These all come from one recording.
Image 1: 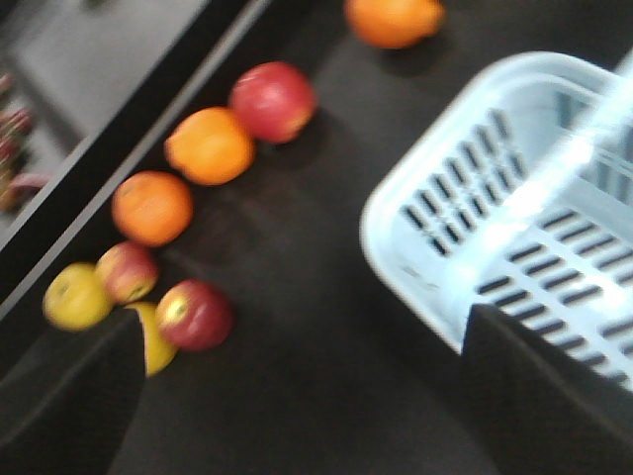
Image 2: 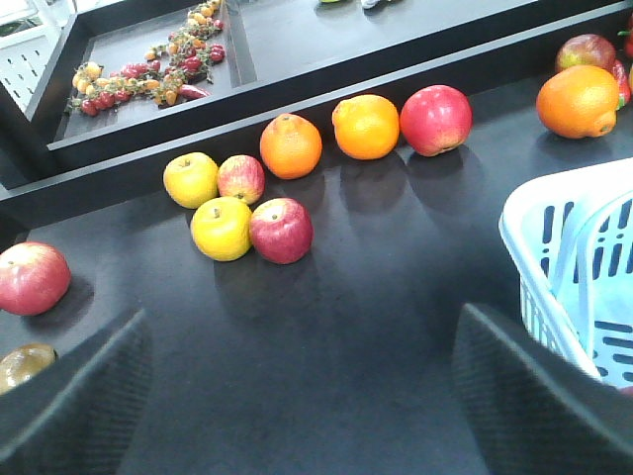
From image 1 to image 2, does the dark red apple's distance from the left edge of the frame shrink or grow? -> Grow.
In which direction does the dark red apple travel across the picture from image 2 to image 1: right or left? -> Left.
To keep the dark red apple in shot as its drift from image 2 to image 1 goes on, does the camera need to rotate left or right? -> Left.
